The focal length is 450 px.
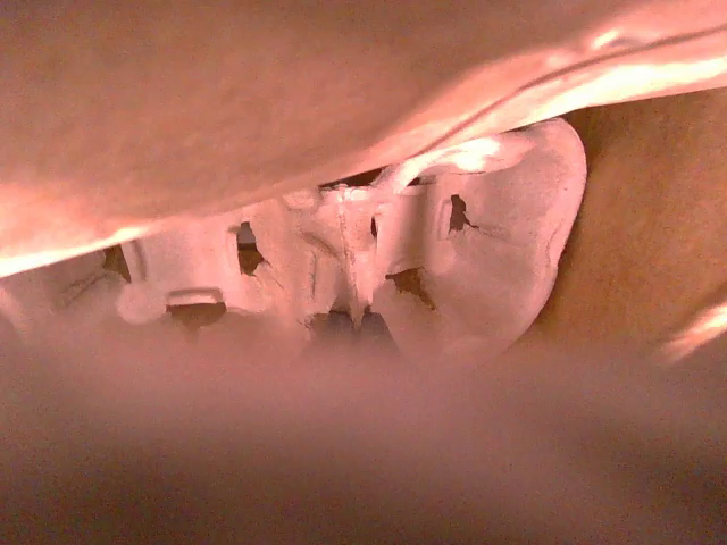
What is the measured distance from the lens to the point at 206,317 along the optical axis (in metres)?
0.16

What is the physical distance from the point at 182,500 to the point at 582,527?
27 mm

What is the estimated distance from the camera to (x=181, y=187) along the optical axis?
0.08 m

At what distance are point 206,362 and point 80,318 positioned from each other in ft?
0.14

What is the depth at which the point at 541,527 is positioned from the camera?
2.9 cm

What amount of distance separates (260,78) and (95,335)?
4.44 inches

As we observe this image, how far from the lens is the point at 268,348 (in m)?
0.15

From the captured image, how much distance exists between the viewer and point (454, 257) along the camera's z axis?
0.505ft

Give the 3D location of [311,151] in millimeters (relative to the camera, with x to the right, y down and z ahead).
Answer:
(-9, -20, 75)

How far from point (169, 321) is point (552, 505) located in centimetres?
15.0

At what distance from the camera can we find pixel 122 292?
0.496 ft

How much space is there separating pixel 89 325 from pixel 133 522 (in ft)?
0.45

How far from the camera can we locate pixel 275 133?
7.6cm

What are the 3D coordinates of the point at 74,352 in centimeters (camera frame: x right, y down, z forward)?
(-9.2, 2.5, 13.9)

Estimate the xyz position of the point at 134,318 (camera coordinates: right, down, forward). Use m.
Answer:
(-0.080, 0.016, 0.153)

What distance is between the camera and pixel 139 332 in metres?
0.15

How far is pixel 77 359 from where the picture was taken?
13.9cm
